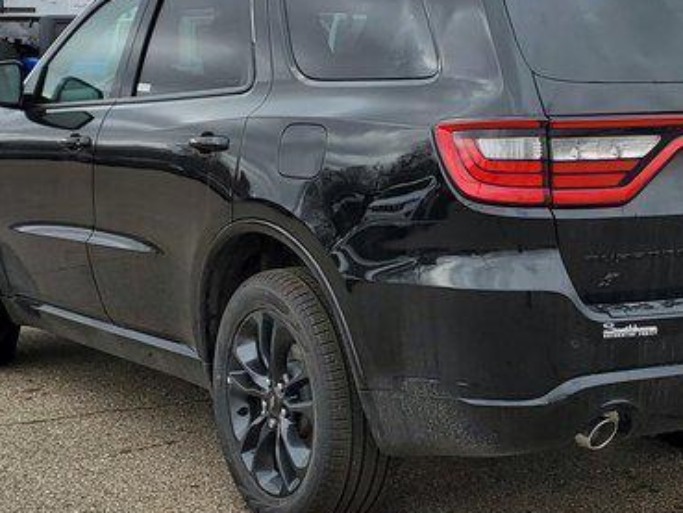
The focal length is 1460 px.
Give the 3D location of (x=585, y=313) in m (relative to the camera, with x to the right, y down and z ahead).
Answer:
(0.59, 0.14, 3.53)

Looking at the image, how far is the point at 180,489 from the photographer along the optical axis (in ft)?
15.4

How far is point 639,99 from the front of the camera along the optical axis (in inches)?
141

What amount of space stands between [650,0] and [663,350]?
927 millimetres

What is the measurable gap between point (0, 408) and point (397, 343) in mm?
2570

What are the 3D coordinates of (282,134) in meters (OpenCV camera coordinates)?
(-0.17, -0.34, 4.13)

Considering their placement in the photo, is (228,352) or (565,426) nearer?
(565,426)

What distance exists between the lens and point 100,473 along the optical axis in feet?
16.0

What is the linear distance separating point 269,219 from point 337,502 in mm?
802

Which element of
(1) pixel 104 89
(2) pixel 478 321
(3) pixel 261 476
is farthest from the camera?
(1) pixel 104 89

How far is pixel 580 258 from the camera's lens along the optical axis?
11.6 ft

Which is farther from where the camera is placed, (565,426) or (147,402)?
(147,402)

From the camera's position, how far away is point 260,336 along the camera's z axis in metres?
4.28

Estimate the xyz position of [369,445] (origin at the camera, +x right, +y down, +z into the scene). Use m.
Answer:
(0.08, 0.51, 3.98)

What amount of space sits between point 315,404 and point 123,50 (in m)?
1.77

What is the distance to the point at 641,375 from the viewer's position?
3569mm

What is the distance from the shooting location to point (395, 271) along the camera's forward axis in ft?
12.0

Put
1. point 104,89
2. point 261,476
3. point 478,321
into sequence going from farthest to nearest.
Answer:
point 104,89 → point 261,476 → point 478,321

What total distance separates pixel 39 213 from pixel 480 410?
2.52 m

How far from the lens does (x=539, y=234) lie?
11.5 feet

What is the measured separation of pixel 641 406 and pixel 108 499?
182 cm

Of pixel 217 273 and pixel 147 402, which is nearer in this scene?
pixel 217 273

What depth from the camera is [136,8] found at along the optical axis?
17.0ft
